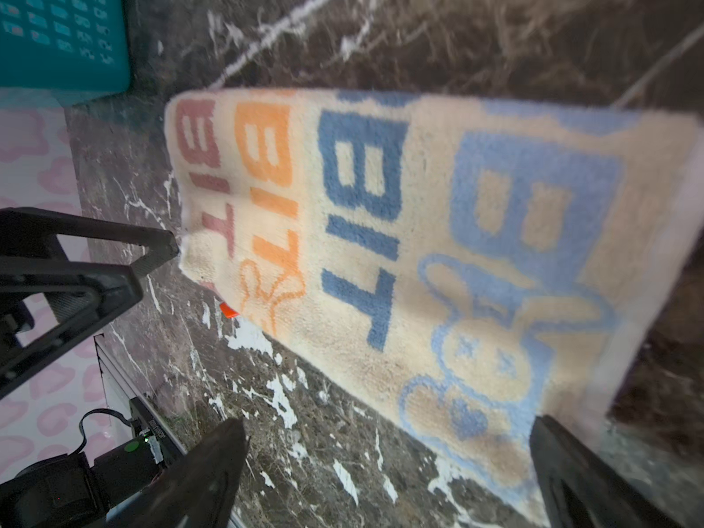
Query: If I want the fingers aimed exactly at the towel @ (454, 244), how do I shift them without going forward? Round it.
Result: right: 1 in, then up: 2 in
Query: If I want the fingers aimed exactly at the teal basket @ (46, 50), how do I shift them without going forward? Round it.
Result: left: 10 in, then up: 5 in
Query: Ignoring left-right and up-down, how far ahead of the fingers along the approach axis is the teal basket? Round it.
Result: 8 in
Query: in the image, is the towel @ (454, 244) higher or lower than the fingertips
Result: higher
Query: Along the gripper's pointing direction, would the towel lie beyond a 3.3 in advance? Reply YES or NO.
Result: NO
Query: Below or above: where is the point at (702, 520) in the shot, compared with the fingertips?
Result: below
